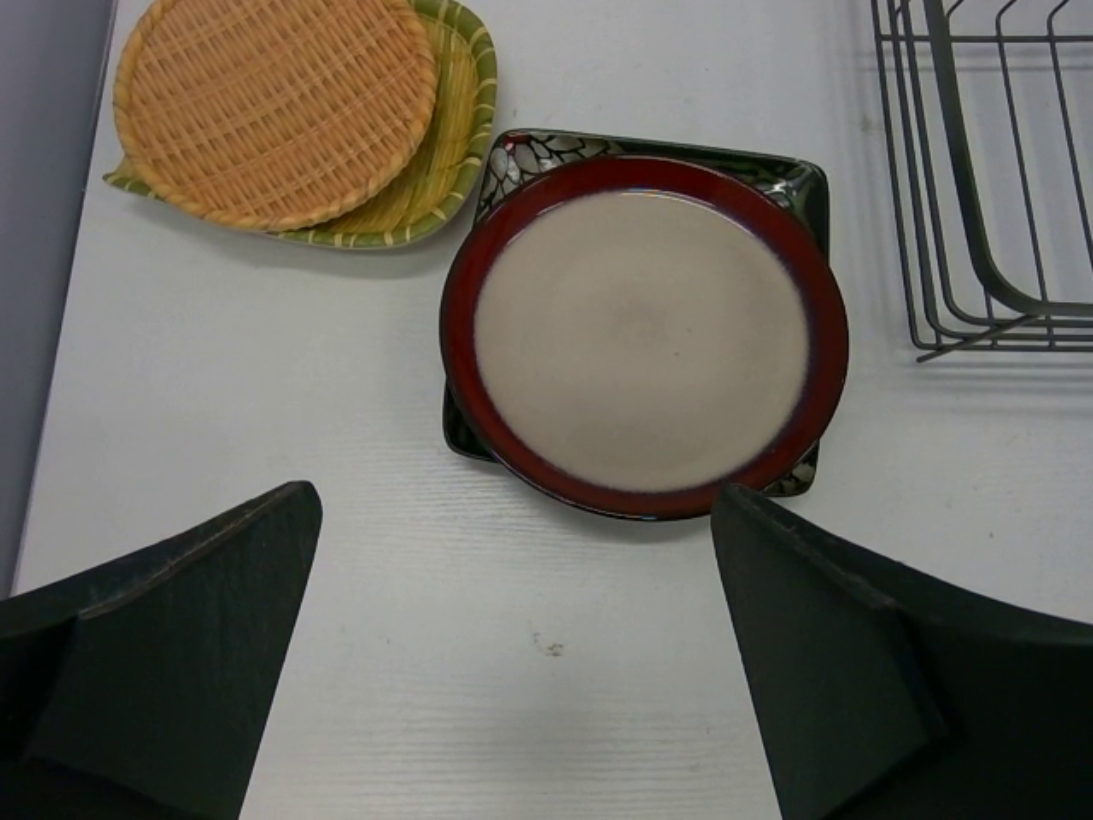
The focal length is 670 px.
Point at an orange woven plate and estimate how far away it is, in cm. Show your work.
Location: (267, 115)
Edge pixels: (115, 115), (431, 115)
Span in pixels = 431 - 115 = 316 px
Physical span ≈ 17.5 cm
Distance = focal length * physical span / span in pixels = 670 * 17.5 / 316 = 37.1 cm
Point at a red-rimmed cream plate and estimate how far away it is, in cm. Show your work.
Location: (642, 316)
Edge pixels: (441, 337), (846, 337)
Span in pixels = 846 - 441 = 405 px
Physical span ≈ 20.0 cm
Distance = focal length * physical span / span in pixels = 670 * 20.0 / 405 = 33.1 cm
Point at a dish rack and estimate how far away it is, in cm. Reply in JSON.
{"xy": [984, 77], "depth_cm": 39.9}
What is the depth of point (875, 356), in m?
0.366
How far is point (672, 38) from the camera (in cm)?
41.5
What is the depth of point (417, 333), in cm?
37.7
